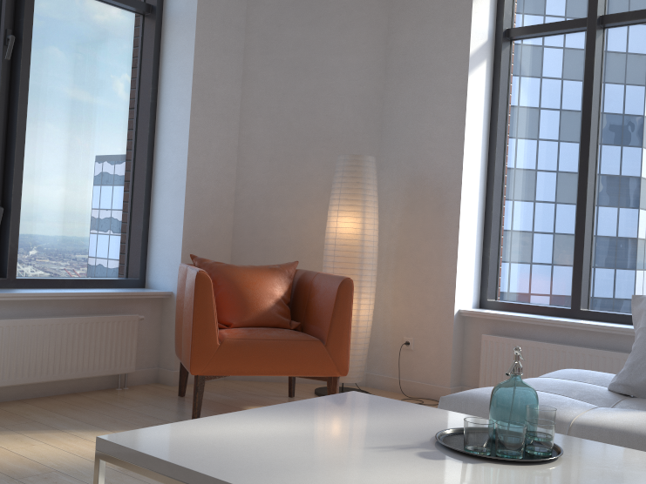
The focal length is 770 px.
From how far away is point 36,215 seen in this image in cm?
462

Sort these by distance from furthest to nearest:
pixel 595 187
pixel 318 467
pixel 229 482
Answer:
pixel 595 187 > pixel 318 467 > pixel 229 482

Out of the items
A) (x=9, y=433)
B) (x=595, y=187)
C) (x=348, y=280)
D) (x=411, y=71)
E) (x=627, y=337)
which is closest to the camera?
(x=9, y=433)

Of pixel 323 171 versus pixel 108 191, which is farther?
pixel 323 171

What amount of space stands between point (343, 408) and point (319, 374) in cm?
171

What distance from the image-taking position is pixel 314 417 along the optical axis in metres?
2.29

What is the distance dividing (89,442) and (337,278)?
1554 mm

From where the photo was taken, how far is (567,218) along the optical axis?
199 inches

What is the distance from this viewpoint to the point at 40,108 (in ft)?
15.1

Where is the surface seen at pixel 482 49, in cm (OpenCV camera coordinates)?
(105, -128, 515)

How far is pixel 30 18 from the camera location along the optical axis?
4394 millimetres

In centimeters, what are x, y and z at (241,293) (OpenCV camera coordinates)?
(-46, 29, 432)

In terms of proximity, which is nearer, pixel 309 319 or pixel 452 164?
pixel 309 319

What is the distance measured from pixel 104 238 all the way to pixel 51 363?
1.02m

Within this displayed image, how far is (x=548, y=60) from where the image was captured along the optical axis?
5175mm

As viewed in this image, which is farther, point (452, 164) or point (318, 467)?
point (452, 164)

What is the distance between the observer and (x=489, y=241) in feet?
17.2

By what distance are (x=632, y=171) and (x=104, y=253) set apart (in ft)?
11.1

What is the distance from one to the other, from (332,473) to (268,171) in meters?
3.74

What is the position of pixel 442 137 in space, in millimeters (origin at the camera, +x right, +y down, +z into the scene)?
(784, -691, 5113)

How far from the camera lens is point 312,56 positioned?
5354mm

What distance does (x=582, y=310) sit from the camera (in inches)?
191

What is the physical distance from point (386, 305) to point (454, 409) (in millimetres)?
2394
